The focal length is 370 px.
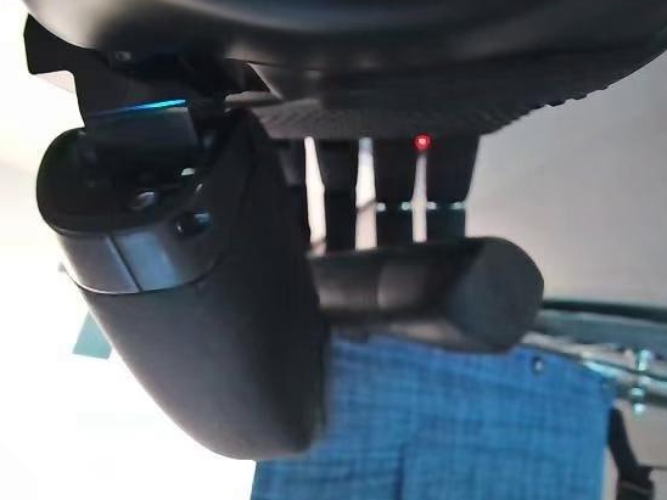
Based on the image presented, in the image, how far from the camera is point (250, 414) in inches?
2.92

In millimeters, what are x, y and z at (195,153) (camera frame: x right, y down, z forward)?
(-20, -14, 54)

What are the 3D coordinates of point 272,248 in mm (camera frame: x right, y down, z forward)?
(-10, 0, 63)

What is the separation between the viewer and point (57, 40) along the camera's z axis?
0.050 metres

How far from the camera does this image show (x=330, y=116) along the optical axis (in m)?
0.076

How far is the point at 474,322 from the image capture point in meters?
0.079

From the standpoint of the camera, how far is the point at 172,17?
0.138 feet

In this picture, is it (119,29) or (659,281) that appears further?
(659,281)

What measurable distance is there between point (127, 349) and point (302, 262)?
0.110 feet

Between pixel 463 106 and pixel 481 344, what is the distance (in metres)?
0.051

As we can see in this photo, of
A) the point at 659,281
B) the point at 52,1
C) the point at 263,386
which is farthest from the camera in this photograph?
the point at 659,281

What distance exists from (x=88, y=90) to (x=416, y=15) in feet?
0.143

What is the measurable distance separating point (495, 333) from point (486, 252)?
1.9cm

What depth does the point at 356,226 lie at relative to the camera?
0.142 m

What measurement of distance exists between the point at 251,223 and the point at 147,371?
0.113 ft

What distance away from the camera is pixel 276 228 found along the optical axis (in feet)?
0.210

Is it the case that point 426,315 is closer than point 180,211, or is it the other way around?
point 180,211

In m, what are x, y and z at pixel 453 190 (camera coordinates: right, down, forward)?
(0.041, -0.020, 0.126)

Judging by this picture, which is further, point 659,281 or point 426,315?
point 659,281

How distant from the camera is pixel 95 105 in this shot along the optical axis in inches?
2.03

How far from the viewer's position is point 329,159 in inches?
4.85

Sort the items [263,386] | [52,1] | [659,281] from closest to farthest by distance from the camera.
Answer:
[52,1], [263,386], [659,281]

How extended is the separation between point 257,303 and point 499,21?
0.051 m
